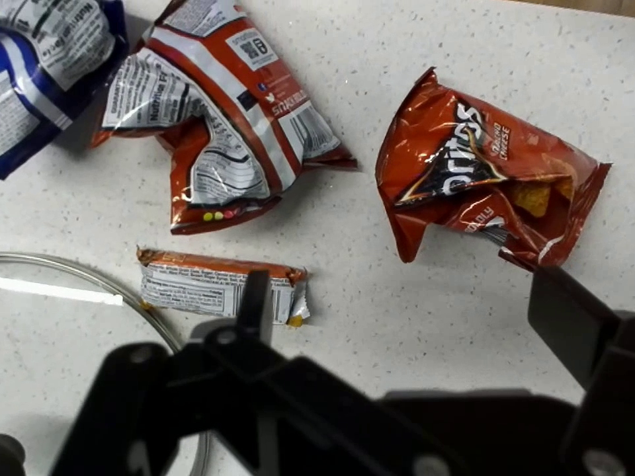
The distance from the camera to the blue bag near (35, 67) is 10.7 inches.
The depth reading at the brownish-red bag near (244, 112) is 11.0 inches.
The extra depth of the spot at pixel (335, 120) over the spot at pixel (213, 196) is 1.7 inches.
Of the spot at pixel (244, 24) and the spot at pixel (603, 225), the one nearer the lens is the spot at pixel (244, 24).
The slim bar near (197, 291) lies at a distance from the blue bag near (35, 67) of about 6.5 inches.
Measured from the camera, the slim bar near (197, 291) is 13.2 inches away.
